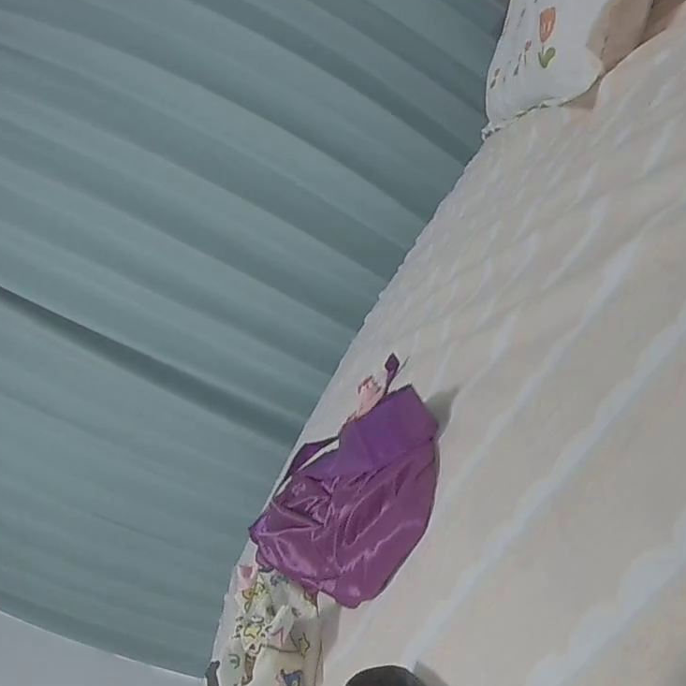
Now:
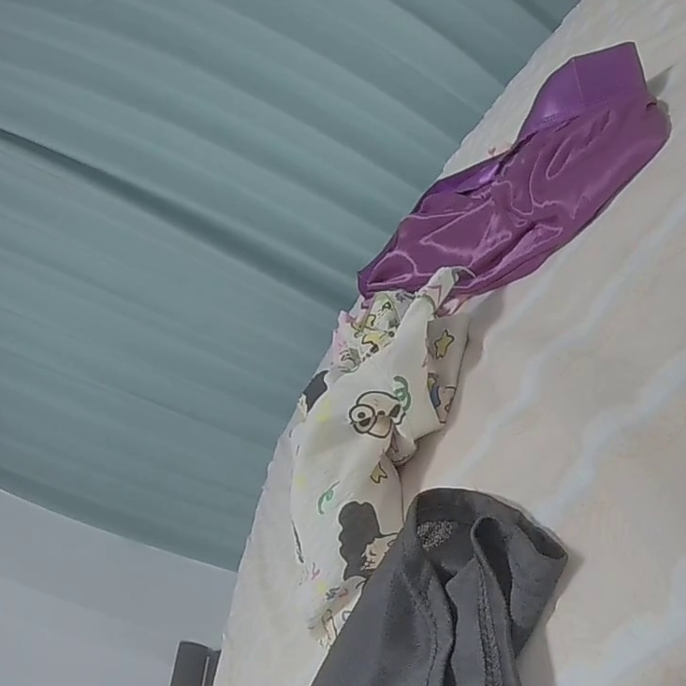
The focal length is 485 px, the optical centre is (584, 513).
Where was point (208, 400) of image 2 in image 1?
[168, 524]
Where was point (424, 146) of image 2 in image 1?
[354, 284]
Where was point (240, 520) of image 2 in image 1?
[207, 632]
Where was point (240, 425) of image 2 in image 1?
[201, 547]
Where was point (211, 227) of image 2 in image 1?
[158, 367]
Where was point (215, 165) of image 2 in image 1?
[158, 308]
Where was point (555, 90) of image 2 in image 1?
[349, 441]
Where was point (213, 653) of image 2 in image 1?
out of view
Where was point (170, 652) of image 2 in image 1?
out of view
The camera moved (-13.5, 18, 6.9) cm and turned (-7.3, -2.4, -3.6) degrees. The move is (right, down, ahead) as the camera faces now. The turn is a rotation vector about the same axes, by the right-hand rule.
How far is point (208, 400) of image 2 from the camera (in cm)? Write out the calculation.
Same point in image 1: (168, 524)
Lens distortion: too large to triangulate
Depth ≈ 157.3 cm
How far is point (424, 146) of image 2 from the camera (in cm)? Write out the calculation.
Same point in image 1: (354, 284)
Lens distortion: too large to triangulate
Depth ≈ 119.9 cm
